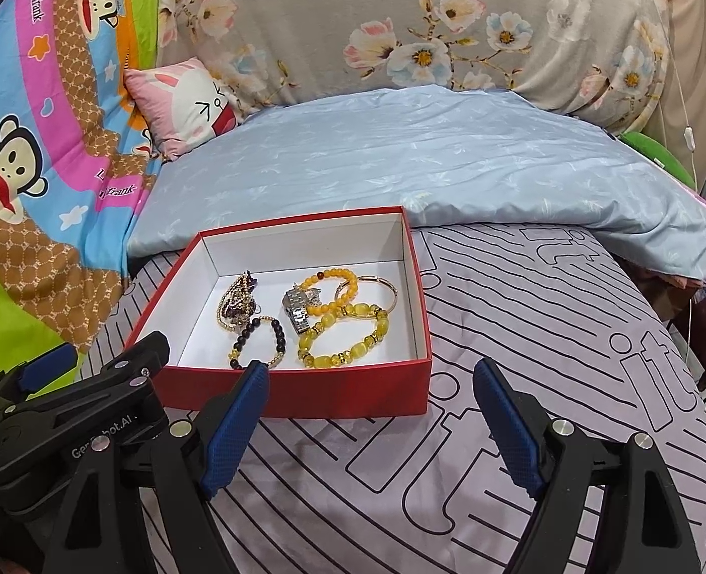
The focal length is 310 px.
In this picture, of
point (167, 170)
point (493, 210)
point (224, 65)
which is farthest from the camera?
point (224, 65)

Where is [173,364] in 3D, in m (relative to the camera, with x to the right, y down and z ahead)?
(-0.173, 0.074, 0.258)

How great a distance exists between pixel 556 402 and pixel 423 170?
1.183 feet

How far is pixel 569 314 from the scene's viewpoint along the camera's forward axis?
0.793 ft

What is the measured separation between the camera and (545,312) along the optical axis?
25.0 cm

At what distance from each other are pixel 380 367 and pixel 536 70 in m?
1.170

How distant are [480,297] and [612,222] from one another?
28.4cm

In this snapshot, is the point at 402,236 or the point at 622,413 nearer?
the point at 622,413

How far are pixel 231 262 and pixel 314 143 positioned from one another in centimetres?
37.9

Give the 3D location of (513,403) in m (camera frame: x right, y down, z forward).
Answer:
(0.049, 0.036, 0.082)

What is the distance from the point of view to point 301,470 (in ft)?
0.602

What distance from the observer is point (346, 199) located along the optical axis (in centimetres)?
38.9

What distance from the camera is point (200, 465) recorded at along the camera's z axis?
64 mm

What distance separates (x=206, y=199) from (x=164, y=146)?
1.622 feet

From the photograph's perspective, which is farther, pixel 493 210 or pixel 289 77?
pixel 289 77

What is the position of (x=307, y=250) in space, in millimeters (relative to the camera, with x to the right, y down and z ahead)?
(-49, -39, 335)

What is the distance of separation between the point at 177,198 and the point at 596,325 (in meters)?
0.647

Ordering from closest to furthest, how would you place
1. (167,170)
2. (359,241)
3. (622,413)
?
(622,413) → (359,241) → (167,170)

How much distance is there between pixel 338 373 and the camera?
166 millimetres

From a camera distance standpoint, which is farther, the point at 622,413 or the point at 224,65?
the point at 224,65

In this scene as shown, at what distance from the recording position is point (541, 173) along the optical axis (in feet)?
1.361

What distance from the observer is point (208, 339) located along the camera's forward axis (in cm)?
28.5

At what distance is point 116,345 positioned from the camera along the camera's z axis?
0.941 feet
